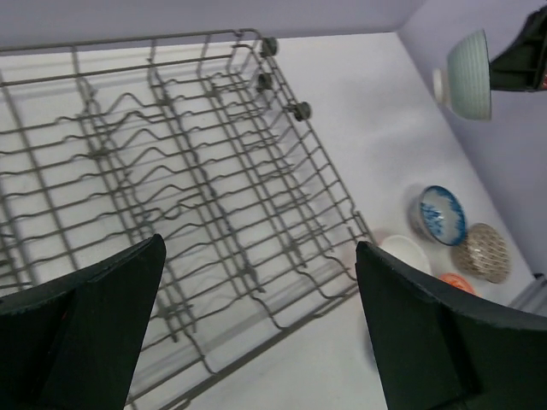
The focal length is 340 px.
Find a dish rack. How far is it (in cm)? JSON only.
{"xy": [141, 137], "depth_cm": 49.1}
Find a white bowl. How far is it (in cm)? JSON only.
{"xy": [402, 247], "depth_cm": 58.3}
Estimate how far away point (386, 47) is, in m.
0.825
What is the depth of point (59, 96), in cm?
46.0
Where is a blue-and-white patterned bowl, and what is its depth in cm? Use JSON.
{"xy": [438, 217], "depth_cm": 66.9}
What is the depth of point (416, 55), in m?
0.867
